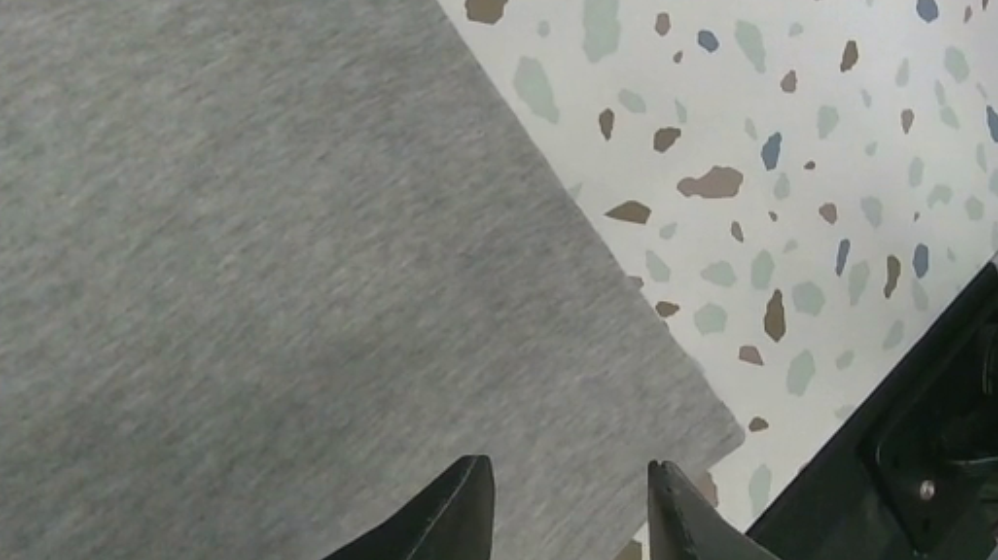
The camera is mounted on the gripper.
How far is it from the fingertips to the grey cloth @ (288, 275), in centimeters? 10.8
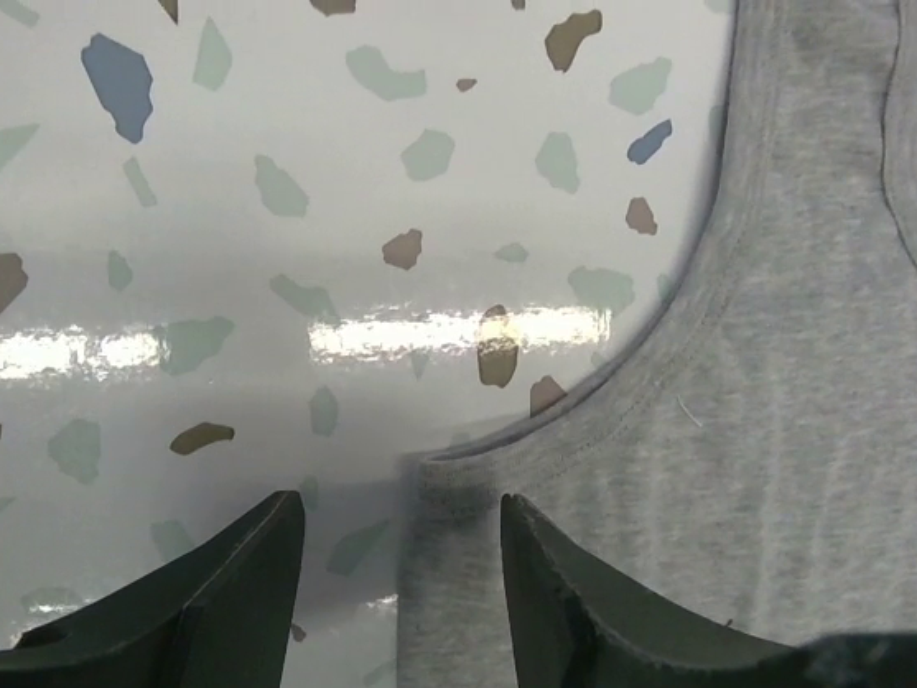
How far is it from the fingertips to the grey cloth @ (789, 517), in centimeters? 12.7
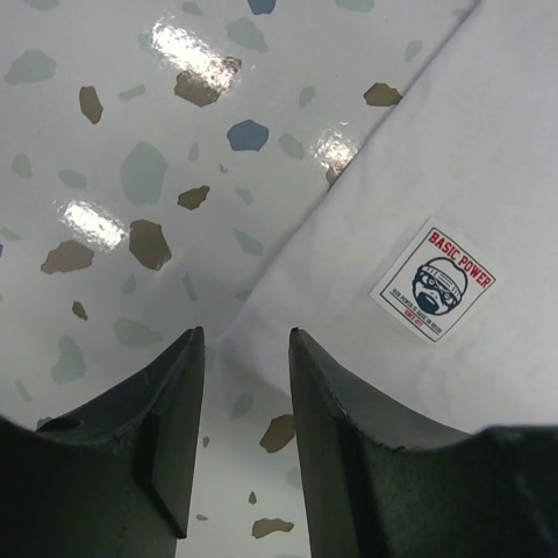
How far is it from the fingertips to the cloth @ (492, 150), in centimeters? 12.2
